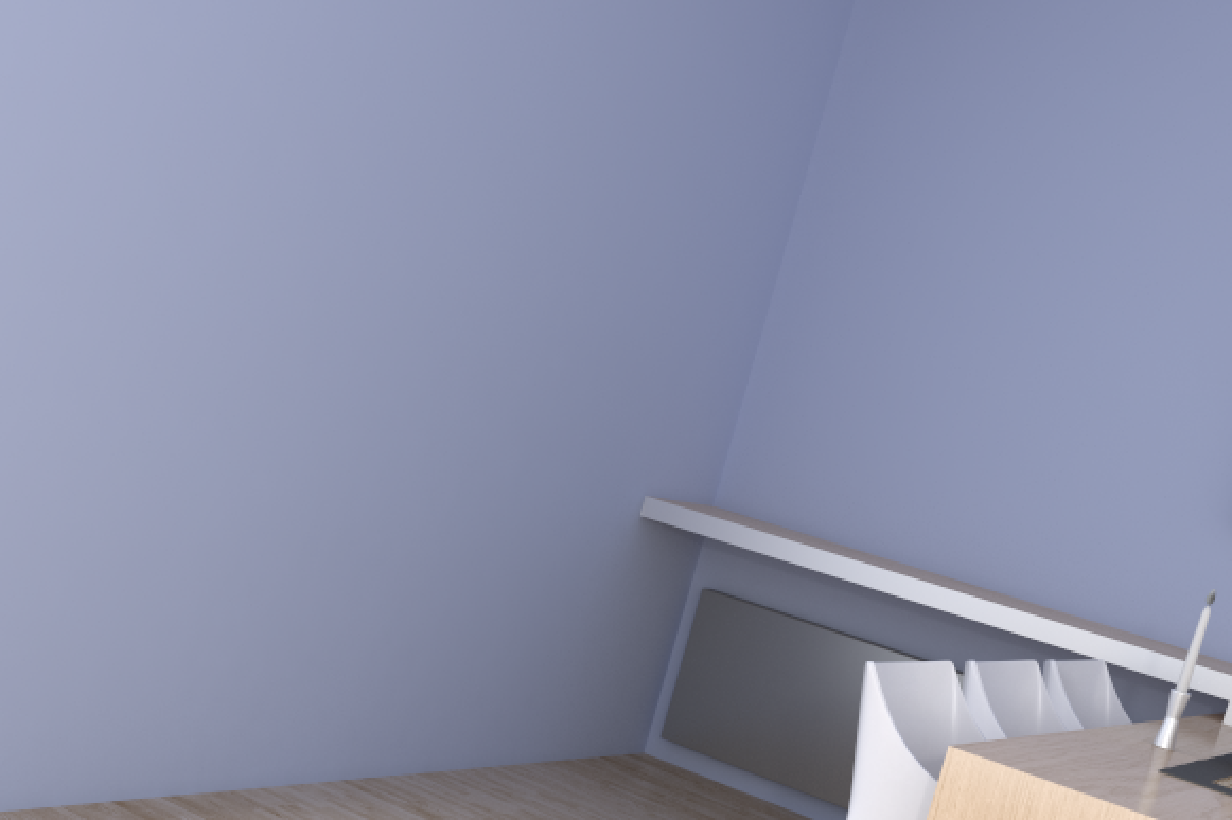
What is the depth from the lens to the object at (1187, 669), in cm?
393.2
